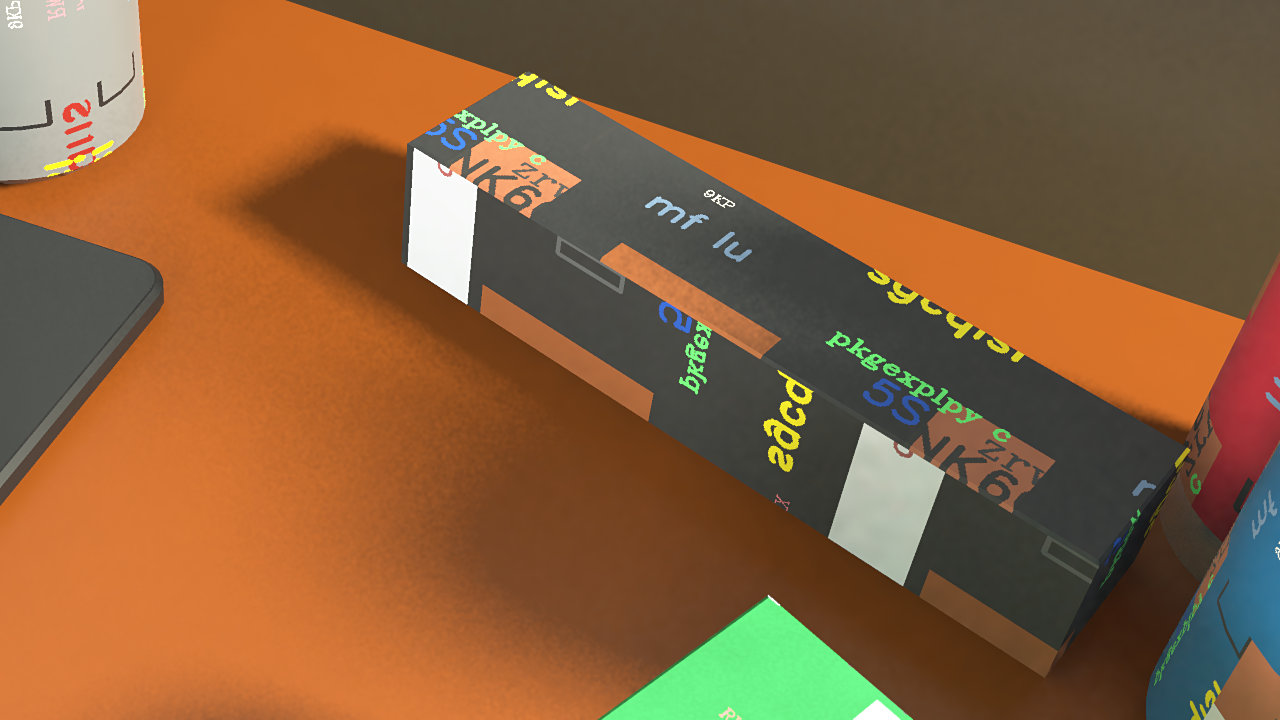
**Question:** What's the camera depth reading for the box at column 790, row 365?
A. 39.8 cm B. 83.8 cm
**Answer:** A. 39.8 cm

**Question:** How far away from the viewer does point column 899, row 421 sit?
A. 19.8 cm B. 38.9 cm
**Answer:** B. 38.9 cm

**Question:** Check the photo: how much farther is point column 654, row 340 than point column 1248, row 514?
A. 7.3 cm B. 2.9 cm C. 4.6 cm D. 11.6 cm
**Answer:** A. 7.3 cm

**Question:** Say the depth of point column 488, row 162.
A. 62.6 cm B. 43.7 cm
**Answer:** B. 43.7 cm

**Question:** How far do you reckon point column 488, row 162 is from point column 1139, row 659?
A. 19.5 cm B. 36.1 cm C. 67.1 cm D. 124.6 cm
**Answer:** A. 19.5 cm

